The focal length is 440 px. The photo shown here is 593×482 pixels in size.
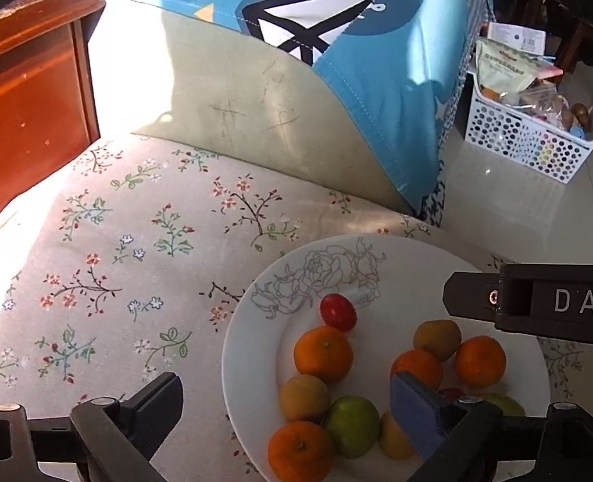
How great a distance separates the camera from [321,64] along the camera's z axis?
0.289 metres

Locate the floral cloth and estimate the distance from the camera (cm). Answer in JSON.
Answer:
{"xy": [123, 246], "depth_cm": 30.3}

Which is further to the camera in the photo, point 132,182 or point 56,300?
point 132,182

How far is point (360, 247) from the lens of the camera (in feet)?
0.996

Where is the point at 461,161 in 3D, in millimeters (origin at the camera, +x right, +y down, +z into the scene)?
(447, -222, 1110)

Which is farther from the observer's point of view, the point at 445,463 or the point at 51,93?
the point at 51,93

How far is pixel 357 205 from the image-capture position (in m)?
0.343

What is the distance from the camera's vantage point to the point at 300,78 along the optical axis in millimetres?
308

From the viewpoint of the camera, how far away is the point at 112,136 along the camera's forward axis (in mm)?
392

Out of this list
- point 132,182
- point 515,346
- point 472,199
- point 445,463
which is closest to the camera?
point 445,463

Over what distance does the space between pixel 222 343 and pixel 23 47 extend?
28.1cm

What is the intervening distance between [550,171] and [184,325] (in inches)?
46.39

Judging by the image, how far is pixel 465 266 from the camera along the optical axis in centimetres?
30.0

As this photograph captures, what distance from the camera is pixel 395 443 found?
0.200m

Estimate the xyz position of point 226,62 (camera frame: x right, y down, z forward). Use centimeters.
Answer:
(-5.5, -14.3, 32.2)

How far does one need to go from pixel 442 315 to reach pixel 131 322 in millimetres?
207

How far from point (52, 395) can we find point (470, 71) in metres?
1.146

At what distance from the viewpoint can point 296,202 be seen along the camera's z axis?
34.1 cm
